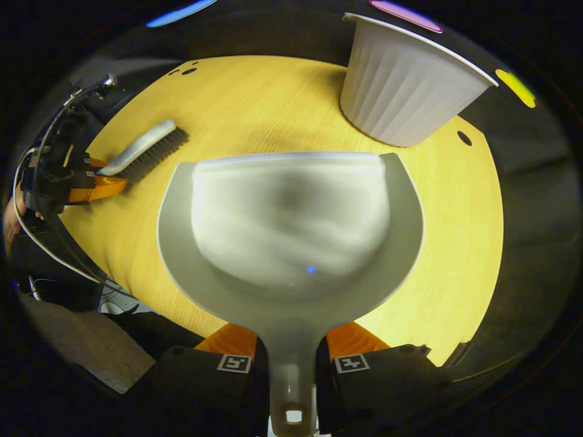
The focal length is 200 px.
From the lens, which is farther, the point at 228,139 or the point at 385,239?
the point at 228,139

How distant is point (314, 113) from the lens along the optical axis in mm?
323

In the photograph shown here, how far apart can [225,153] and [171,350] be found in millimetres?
315

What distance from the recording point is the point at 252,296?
0.451ft

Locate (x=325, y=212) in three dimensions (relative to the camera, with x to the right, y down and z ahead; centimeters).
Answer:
(2.8, -0.6, 16.1)

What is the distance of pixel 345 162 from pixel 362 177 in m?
0.02

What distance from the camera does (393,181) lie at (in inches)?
6.02

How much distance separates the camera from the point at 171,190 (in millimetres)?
151

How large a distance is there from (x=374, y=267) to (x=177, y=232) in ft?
0.54

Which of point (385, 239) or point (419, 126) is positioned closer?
point (385, 239)

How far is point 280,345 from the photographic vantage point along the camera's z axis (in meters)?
0.09

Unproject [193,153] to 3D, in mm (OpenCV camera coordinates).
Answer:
(-176, -135, 301)

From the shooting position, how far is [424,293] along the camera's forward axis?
234 mm

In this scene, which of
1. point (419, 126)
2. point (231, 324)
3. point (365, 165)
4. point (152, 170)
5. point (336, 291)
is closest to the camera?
point (231, 324)

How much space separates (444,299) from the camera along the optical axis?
0.23 meters

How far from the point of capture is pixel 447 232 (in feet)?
0.85

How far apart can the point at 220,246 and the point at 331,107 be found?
359 mm

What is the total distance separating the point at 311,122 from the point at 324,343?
361mm

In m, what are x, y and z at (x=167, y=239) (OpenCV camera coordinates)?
(-0.098, 0.018, 0.131)

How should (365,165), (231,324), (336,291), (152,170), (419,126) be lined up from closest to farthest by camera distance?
1. (231,324)
2. (336,291)
3. (365,165)
4. (419,126)
5. (152,170)

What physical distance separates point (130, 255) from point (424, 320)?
1.697 ft

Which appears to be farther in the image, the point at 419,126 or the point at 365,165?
the point at 419,126

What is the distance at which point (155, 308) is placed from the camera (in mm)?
227
